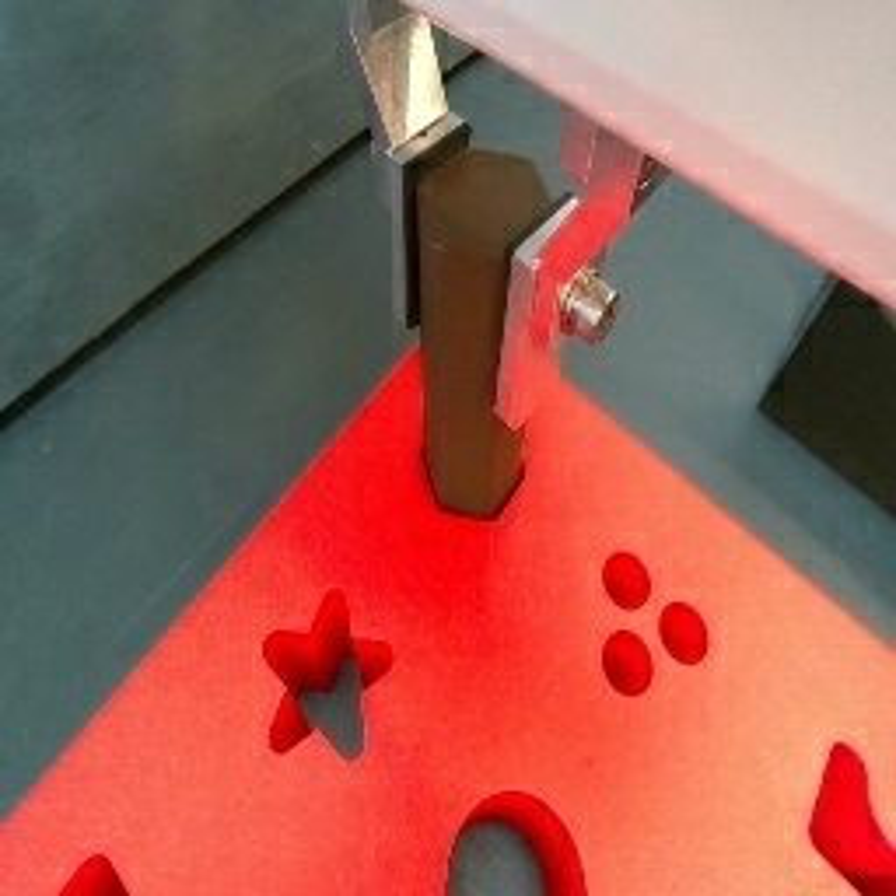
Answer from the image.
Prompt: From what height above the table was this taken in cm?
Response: The camera is at 20.9 centimeters.

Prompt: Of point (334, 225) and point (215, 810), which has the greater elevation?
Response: It's point (215, 810).

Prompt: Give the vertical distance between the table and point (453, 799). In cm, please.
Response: Its height is 5.3 centimeters.

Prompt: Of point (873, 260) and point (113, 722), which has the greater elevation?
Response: Point (873, 260) is higher.

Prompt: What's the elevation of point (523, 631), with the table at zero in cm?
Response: It's 5.3 centimeters up.

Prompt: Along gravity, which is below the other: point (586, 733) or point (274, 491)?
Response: It's point (274, 491).

